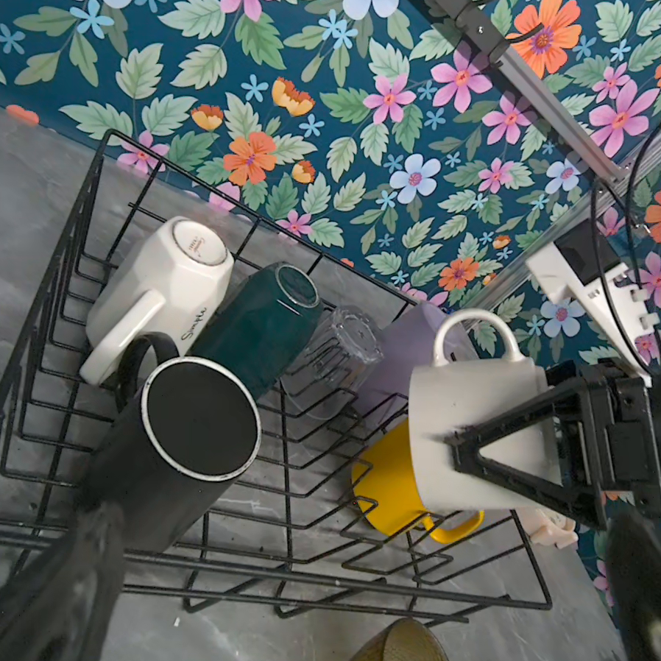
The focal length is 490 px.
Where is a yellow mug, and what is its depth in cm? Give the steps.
Position in the image: (388, 482)
Edge pixels: (368, 448), (447, 543)
Apparent size = √((447 - 368)² + (543 - 448)²) = 124 px
Real size ≈ 12.2 cm
Depth = focal length × real size / apparent size = 490 × 12.2 / 124 = 48.2 cm
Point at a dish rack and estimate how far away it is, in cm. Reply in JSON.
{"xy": [42, 302], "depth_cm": 28.1}
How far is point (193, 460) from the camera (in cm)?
27.8
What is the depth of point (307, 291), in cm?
43.6
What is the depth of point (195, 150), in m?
0.67
